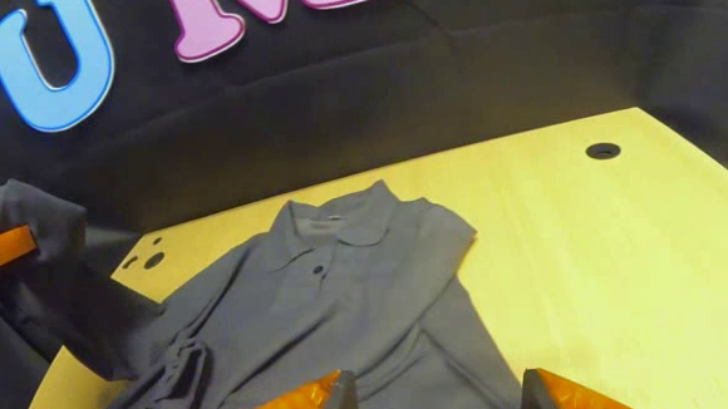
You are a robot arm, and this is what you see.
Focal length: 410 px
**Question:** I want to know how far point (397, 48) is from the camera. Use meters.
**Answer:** 0.530 meters.

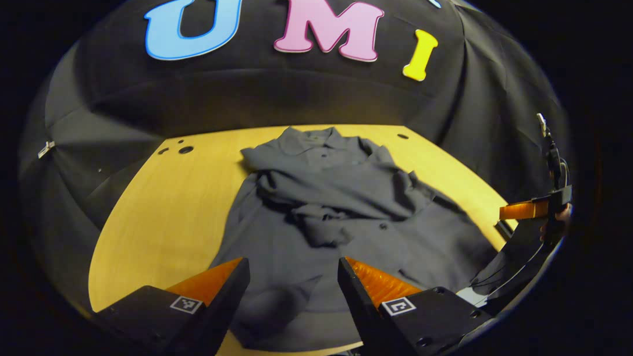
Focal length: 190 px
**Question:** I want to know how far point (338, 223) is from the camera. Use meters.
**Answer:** 0.283 meters.

